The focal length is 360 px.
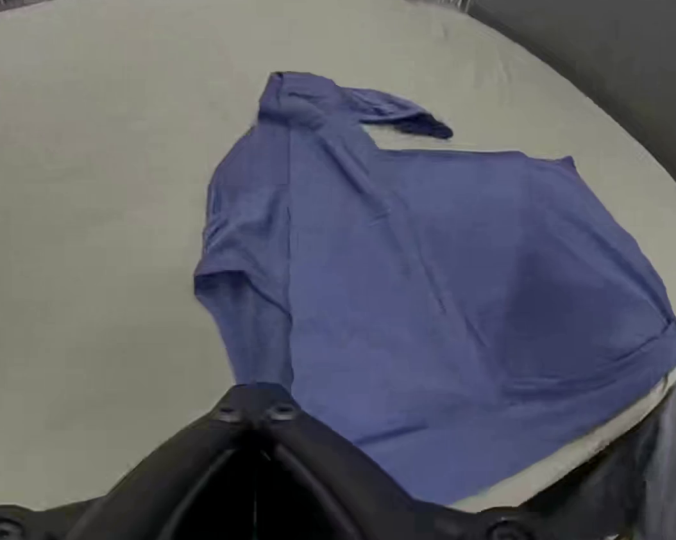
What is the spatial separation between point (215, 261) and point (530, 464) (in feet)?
0.987

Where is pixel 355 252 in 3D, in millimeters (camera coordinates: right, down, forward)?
(16, -15, 321)

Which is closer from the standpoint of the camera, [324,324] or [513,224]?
[324,324]

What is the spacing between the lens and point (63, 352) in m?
0.209

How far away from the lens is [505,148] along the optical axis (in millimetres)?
522

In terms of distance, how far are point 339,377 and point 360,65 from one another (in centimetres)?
57.6

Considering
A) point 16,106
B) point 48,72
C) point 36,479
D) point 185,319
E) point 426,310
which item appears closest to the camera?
point 36,479

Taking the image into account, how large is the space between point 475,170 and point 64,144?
52.2 centimetres

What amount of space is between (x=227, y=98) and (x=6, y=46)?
68.7 centimetres

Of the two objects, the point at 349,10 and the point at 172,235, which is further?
the point at 349,10

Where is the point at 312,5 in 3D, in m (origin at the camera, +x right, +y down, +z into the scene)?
(-0.037, -0.762, 0.876)

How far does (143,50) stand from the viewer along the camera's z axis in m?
0.521

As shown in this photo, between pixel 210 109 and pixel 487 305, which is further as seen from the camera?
pixel 210 109

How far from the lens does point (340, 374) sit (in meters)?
0.251

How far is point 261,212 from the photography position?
0.318 m

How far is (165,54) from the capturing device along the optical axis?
520 millimetres

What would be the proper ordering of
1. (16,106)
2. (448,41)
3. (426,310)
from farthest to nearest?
(448,41), (16,106), (426,310)

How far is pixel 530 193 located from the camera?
0.450m

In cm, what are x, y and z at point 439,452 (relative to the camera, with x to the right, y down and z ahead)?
(7.5, 12.6, 23.4)

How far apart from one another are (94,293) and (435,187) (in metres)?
0.362

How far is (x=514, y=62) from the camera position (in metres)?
0.898

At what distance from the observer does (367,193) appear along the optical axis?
0.361 metres

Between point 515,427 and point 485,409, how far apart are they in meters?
0.033
